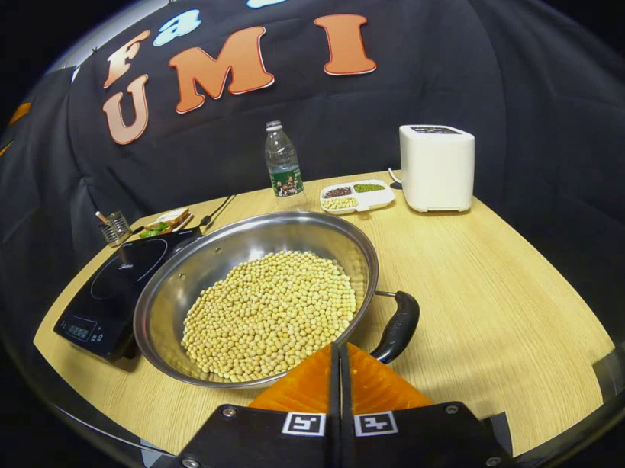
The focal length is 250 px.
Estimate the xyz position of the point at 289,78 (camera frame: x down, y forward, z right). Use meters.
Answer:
(-0.543, 0.610, -0.085)

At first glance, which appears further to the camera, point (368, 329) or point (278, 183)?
point (278, 183)

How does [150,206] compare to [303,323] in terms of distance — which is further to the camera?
[150,206]

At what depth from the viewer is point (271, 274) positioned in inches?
12.24

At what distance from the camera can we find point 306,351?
0.648 ft

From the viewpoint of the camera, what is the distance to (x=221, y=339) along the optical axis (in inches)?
8.91

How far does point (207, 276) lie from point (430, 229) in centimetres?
35.2

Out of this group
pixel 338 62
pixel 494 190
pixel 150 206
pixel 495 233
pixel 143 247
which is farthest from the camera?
pixel 150 206

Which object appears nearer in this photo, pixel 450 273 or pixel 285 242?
pixel 450 273

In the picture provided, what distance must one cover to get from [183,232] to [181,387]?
13.46 inches

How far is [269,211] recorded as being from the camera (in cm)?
57.4

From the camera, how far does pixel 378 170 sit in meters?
0.748

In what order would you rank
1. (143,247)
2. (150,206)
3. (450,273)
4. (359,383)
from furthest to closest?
(150,206) → (143,247) → (450,273) → (359,383)

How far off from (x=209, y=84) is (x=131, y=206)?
65.8 centimetres

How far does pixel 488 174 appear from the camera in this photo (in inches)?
26.13

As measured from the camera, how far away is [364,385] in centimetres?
8.9

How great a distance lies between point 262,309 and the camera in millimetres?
261

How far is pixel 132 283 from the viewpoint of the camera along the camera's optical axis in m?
0.303

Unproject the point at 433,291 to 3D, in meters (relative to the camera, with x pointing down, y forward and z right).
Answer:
(0.074, 0.246, 0.137)

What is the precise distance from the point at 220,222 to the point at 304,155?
36.5cm

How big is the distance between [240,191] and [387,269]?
66.0cm

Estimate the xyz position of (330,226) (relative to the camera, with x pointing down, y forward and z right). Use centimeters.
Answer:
(-1.0, 30.3, 2.3)

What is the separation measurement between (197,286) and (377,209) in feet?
1.169
